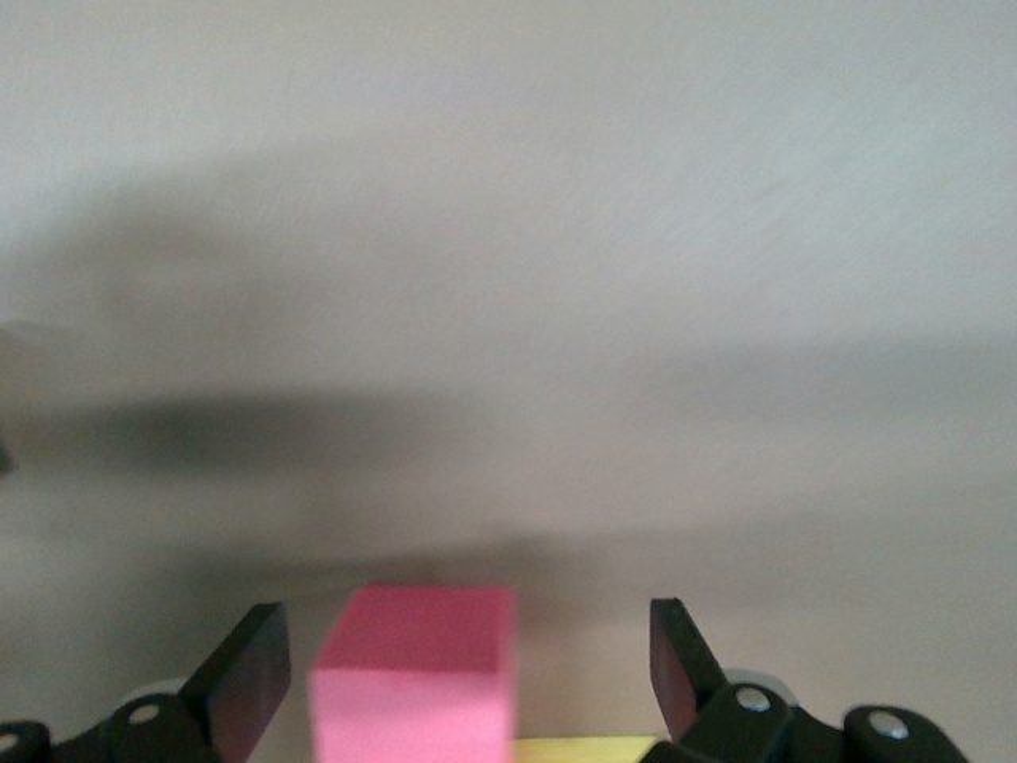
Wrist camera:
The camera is 23 centimeters above the table.
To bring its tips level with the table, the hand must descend 8 centimeters.
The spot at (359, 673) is 6 centimeters above the table.
